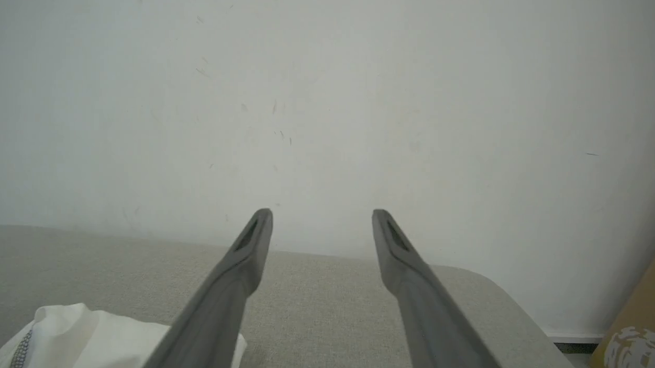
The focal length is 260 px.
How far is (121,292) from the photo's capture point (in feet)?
1.118

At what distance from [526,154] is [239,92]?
63.0cm

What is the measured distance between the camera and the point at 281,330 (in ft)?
0.978

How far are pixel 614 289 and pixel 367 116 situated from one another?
30.84 inches

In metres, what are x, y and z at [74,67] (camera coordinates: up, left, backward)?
(0.258, 0.554, -0.556)

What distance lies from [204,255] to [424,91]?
0.544 m

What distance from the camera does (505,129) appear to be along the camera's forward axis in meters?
0.553

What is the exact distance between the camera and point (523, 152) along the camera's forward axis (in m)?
0.559

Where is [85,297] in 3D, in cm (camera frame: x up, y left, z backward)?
(-15.3, 32.9, -32.4)

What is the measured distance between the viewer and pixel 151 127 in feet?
1.882

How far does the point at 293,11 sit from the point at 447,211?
534 millimetres

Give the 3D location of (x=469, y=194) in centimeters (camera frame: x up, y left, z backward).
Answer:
(-2.3, -32.1, -58.1)

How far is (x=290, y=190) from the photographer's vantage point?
59.1 cm

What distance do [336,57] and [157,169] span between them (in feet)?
1.539

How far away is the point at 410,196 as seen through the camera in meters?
0.586

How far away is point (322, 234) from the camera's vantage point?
2.004ft

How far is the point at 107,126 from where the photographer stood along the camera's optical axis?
0.575 meters

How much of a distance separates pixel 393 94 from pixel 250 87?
11.78 inches
